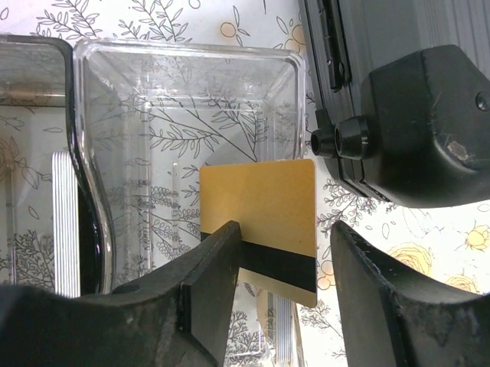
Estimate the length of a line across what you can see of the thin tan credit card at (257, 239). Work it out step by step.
Real size: about 5.1 cm
Endpoints: (257, 163), (258, 286)
Apparent size = sqrt((258 - 257)^2 + (286 - 163)^2) = 123 px
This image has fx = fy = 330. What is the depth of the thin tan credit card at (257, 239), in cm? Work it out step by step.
Distance from the camera = focal length * real size / apparent size = 330 * 5.1 / 123 = 13.7 cm
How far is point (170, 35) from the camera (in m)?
0.18
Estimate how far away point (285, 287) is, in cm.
12.5
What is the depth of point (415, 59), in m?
0.10
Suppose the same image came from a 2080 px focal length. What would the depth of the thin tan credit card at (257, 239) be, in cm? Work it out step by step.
Distance from the camera = focal length * real size / apparent size = 2080 * 5.1 / 123 = 86.2 cm
